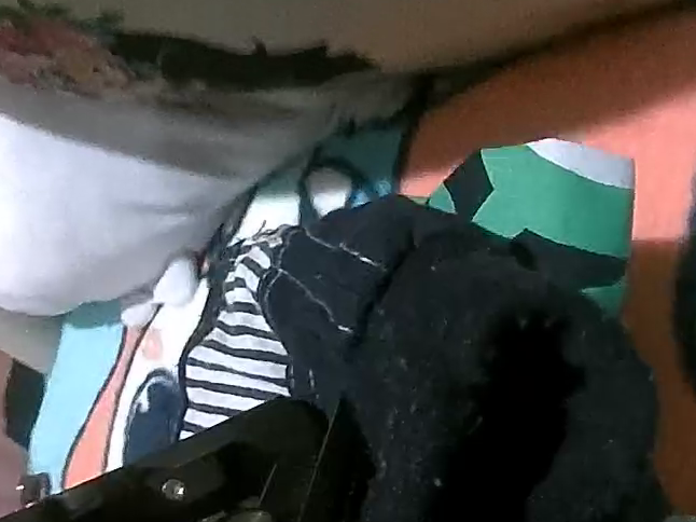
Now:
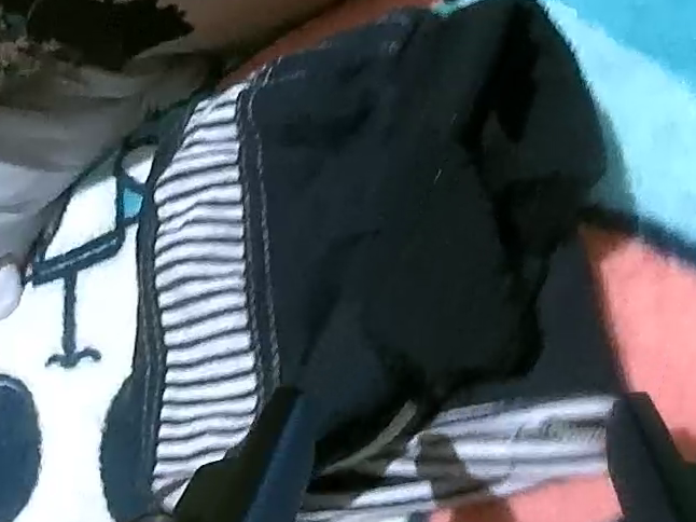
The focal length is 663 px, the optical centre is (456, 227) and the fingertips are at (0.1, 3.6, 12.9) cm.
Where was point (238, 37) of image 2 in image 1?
[449, 65]
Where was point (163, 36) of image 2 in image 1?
[344, 70]
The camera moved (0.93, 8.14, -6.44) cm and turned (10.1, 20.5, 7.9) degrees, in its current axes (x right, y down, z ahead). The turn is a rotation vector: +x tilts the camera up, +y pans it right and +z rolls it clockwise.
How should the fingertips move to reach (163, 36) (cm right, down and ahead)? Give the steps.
Match in image 1: (344, 70)
Lens distortion: too large to triangulate
Depth by eye ≈ 26.9 cm
Right of the camera ≈ -13.2 cm
Down from the camera ≈ -8.6 cm
Offset = (right, down, depth) - fingertips = (-13.2, -8.6, 26.9) - (0.1, 3.6, 12.9) = (-13.3, -12.2, 14.0) cm
Between the fingers? no
